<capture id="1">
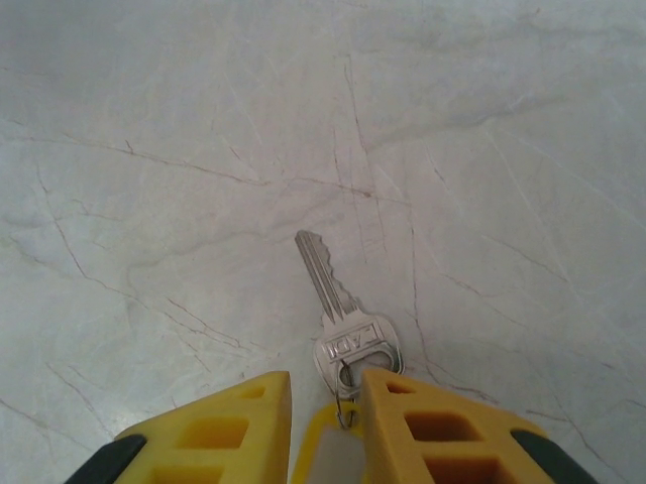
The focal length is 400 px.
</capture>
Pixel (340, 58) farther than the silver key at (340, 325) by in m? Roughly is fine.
0.03

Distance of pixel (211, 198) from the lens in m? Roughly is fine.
0.14

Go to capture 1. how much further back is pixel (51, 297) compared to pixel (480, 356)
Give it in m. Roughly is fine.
0.04

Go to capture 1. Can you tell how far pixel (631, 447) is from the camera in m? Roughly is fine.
0.09

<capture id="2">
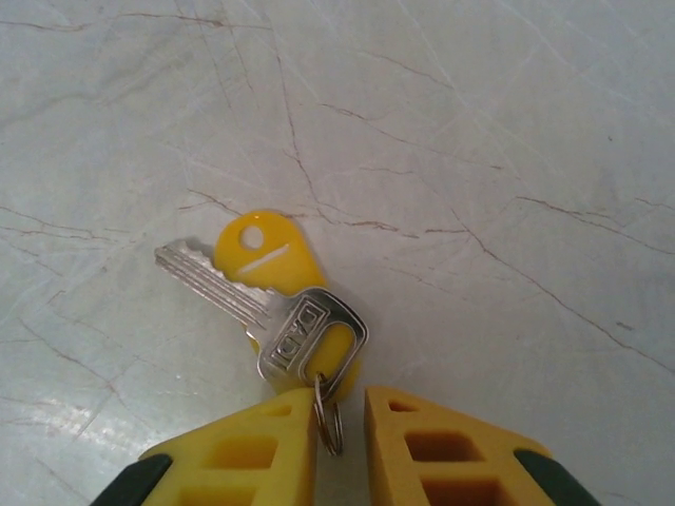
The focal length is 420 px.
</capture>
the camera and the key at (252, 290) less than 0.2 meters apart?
Yep

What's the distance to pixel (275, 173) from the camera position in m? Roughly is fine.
0.10

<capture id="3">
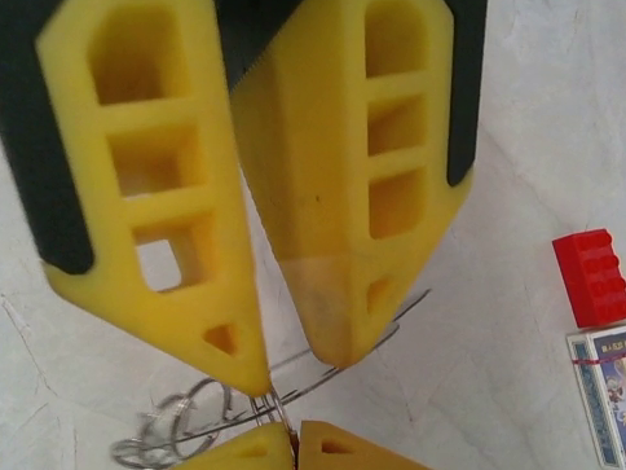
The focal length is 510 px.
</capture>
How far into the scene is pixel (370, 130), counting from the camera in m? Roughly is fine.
0.09

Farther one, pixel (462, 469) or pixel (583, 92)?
pixel (583, 92)

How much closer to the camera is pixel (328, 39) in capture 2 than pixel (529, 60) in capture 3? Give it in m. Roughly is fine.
0.31

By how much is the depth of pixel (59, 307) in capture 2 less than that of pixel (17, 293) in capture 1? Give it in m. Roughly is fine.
0.05

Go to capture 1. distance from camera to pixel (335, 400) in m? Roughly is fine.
0.11

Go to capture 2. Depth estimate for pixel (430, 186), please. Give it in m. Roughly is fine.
0.10

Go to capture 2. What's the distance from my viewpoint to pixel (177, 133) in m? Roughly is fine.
0.10

